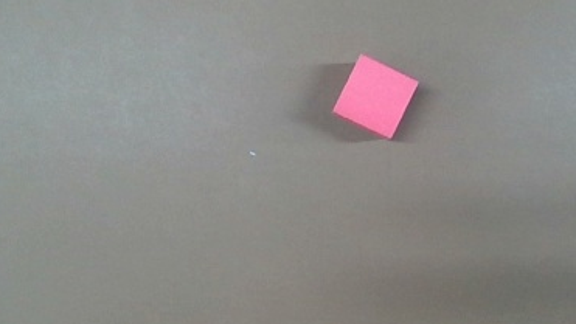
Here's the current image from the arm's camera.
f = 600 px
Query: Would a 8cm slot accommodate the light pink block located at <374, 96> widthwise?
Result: Yes
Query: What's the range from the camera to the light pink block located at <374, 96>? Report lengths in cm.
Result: About 56.0cm from the camera.
